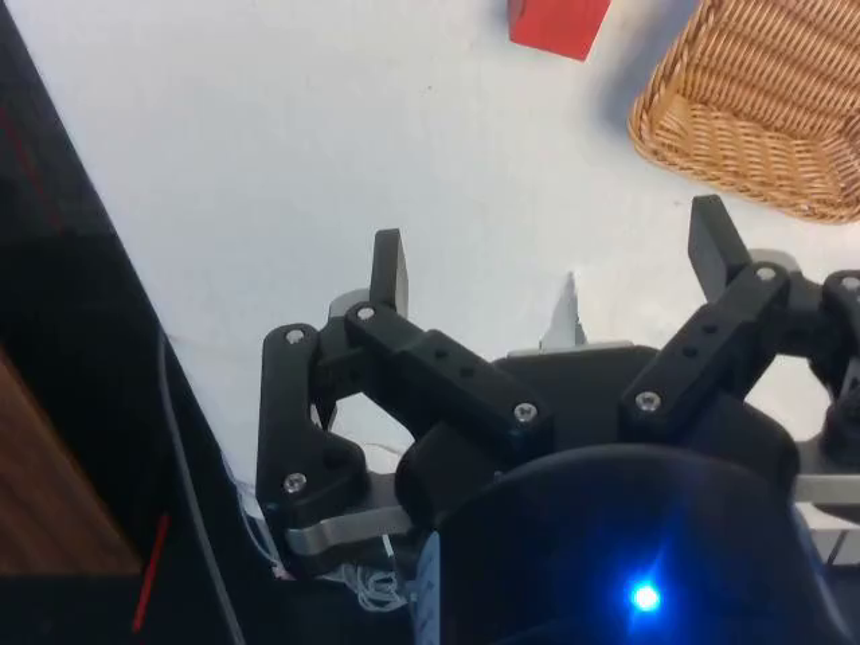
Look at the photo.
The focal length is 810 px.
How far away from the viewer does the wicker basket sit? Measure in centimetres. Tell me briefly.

From where the picture was taken, the wicker basket is about 55.7 centimeters away.

